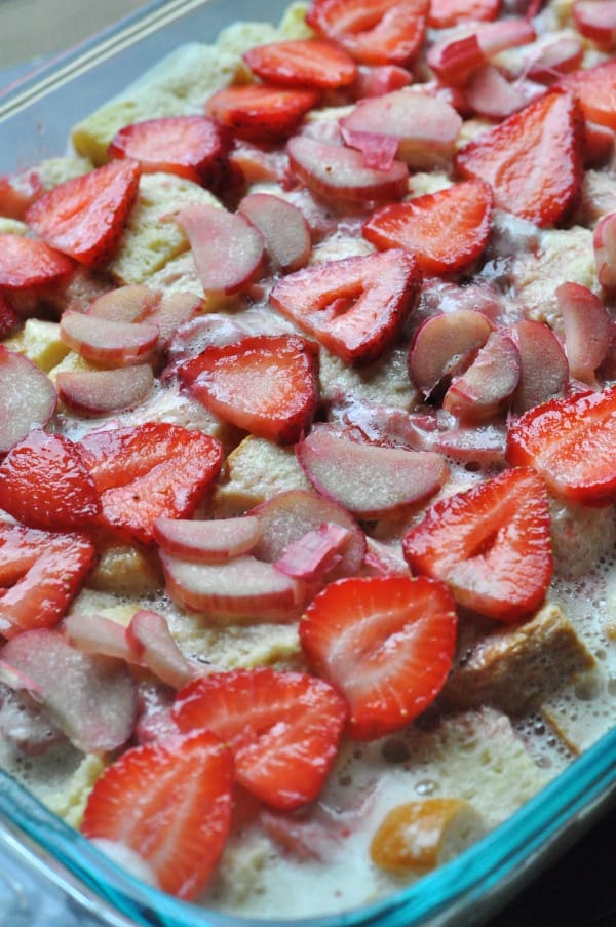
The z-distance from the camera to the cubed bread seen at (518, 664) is 13 inches.
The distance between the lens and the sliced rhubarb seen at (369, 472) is 14 inches.
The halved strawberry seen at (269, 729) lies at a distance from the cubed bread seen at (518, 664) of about 2 inches.
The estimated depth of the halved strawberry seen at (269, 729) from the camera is 12 inches.
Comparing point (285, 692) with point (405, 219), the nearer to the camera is point (285, 692).
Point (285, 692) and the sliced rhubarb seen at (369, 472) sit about 2 inches from each other.
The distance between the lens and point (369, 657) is 12 inches.
